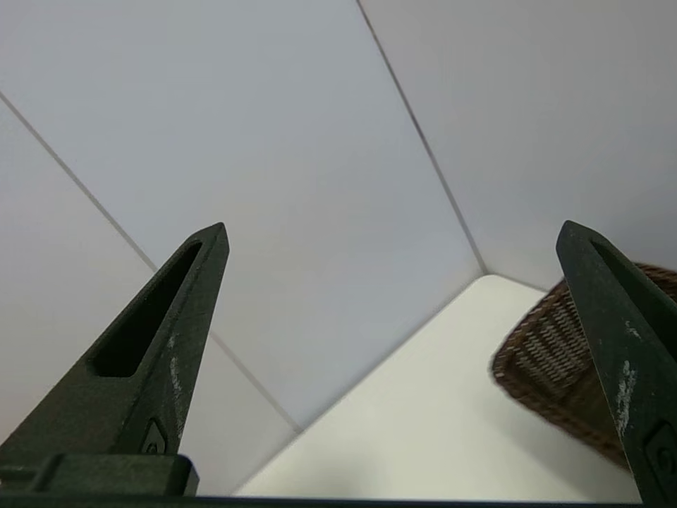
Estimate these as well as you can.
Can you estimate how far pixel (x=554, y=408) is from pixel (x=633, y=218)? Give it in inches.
8.1 inches
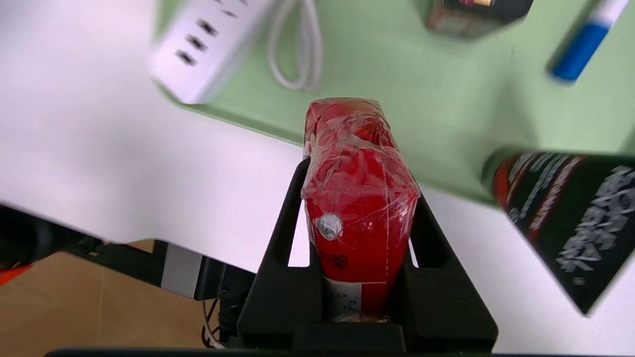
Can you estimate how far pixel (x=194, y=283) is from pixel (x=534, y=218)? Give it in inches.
16.4 inches
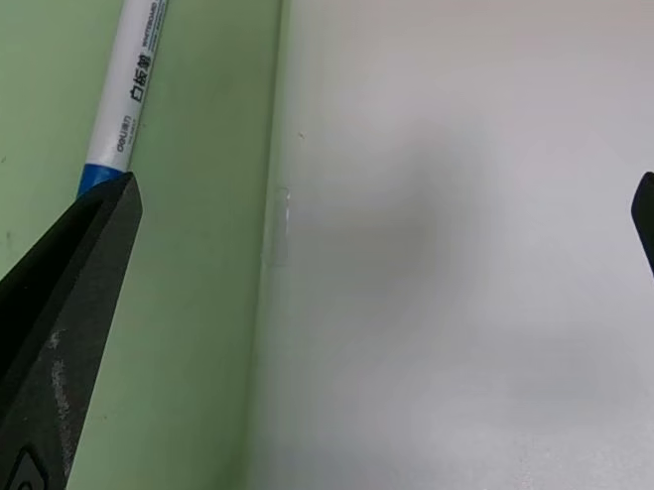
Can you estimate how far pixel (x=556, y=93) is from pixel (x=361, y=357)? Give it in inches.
5.1 inches
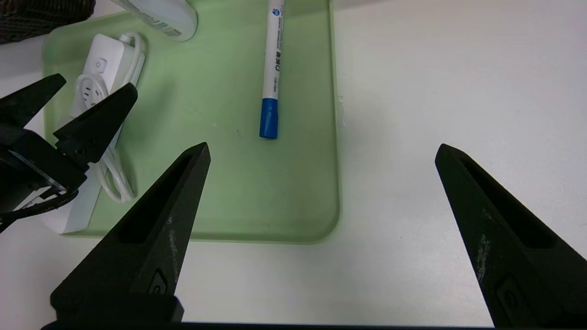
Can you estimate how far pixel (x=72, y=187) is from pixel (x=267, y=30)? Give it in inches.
8.9 inches
